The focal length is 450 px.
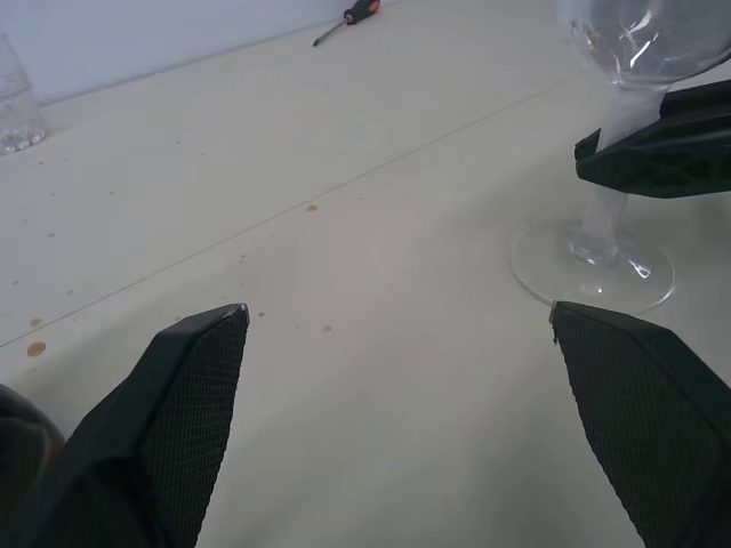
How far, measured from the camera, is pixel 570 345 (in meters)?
0.094

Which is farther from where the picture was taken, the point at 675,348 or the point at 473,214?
the point at 473,214

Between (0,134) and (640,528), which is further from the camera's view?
(0,134)

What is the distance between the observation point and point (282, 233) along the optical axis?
10.15 inches

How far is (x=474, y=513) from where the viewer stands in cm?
13.3

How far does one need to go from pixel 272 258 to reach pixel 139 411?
0.604 ft

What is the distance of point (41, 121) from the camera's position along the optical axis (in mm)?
398

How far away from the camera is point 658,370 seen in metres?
0.068

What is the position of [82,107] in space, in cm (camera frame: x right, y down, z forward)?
(-28.4, -16.9, 44.7)

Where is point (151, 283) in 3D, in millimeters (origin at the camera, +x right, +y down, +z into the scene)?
(-112, 4, 236)

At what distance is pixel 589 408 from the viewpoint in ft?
0.279

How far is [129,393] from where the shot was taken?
64mm

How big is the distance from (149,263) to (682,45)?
0.825ft

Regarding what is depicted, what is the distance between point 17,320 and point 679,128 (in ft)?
0.982

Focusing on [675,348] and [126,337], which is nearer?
[675,348]

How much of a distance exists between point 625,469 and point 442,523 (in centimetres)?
7.5

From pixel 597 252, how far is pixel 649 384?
167mm

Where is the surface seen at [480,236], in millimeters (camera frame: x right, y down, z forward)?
(61, -20, 238)

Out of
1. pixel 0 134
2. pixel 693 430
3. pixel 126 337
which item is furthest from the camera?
pixel 0 134

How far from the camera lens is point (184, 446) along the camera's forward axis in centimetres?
6.8

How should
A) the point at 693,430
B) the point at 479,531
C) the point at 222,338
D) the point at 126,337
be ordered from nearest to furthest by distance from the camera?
the point at 693,430 < the point at 222,338 < the point at 479,531 < the point at 126,337

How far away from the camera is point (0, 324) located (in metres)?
0.224

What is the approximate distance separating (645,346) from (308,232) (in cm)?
20.3
